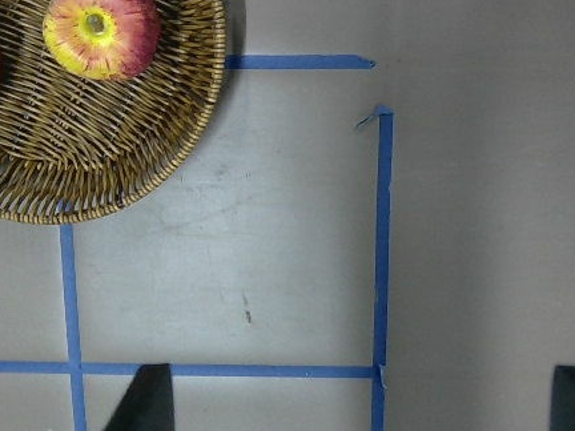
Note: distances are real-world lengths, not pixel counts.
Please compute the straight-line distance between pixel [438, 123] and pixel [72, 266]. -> 295 mm
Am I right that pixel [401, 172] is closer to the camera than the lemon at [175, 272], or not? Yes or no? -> I don't see any lemon in this image.
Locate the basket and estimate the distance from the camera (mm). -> [67, 152], 451 mm
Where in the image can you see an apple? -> [101, 24]
